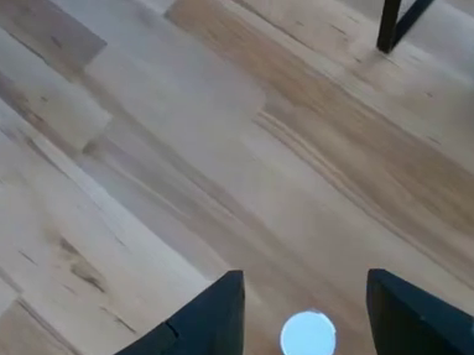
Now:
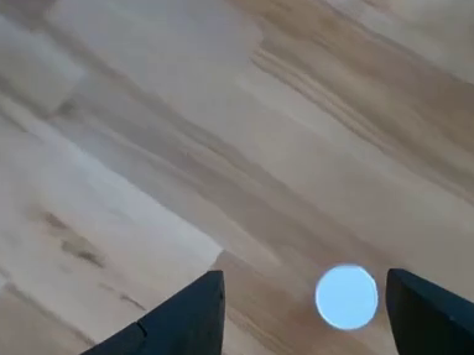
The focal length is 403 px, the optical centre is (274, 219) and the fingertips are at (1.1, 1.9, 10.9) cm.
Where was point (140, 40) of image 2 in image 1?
[161, 95]
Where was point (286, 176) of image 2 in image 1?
[274, 225]
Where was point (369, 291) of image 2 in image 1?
[328, 335]
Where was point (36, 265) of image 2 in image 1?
[46, 284]
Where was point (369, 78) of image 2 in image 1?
[357, 145]
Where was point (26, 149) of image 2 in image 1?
[51, 180]
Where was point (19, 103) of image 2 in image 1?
[50, 140]
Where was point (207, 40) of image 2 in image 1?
[217, 99]
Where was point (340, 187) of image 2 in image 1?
[321, 239]
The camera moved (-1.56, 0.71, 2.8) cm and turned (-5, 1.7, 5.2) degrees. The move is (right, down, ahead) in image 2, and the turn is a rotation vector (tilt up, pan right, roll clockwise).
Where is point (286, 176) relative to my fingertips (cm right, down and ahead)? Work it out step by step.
Match in image 1: (274, 225)
Lens distortion: small
With the camera's turn undone = (274, 225) rotated by (5, -1.7, -5.2) degrees = (261, 190)
Disparity in x = 261 - 286 = -25 px
Pixels from centre = 261 - 274 = -13 px
Depth = (focal length * move right - pixels from centre * move ahead) / disparity = (403 * (-1.56) - (-13) * 2.8) / (-25) = (-628.68 - (-36.4)) / (-25) = -592.28 / (-25) = 23.7 cm
Right of the camera = (x - centre x) * depth / focal length = (286 - 274) * 23.7 / 403 = 0.7 cm
Down from the camera = (y - centre y) * depth / focal length = (176 - 219) * 23.7 / 403 = -2.5 cm
Offset = (right, down, depth) - fingertips = (0.7, -2.5, 23.7) - (1.1, 1.9, 10.9) = (-0.4, -4.4, 12.8) cm
Is that point where the fingertips would close? no
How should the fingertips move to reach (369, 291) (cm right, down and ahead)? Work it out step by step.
Match in image 1: (328, 335)
Lens distortion: small
With the camera's turn undone = (328, 335) rotated by (5, -1.7, -5.2) degrees = (323, 293)
Disparity in x = 323 - 369 = -46 px
Pixels from centre = 323 - 274 = 49 px
Depth = (focal length * move right - pixels from centre * move ahead) / disparity = (403 * (-1.56) - 49 * 2.8) / (-46) = (-628.68 - 137.2) / (-46) = -765.88 / (-46) = 16.6 cm
Right of the camera = (x - centre x) * depth / focal length = (369 - 274) * 16.6 / 403 = 3.9 cm
Down from the camera = (y - centre y) * depth / focal length = (291 - 219) * 16.6 / 403 = 3.0 cm
Offset = (right, down, depth) - fingertips = (3.9, 3.0, 16.6) - (1.1, 1.9, 10.9) = (2.8, 1.1, 5.7) cm
Is that point where the fingertips would close? no
